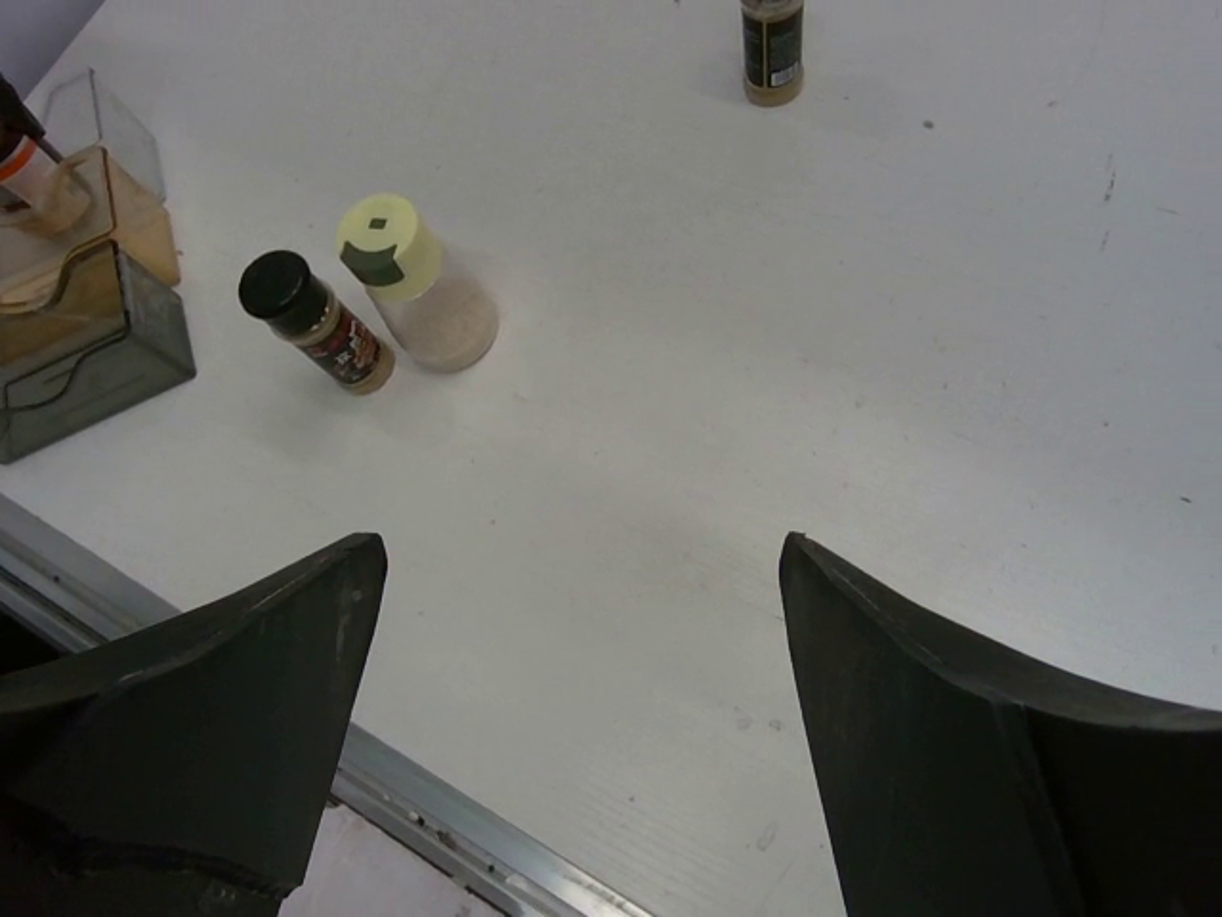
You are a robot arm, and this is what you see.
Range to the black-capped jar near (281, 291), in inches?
about 15 inches
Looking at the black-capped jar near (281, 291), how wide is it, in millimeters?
about 34 millimeters
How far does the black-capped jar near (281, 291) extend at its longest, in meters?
about 0.11 meters
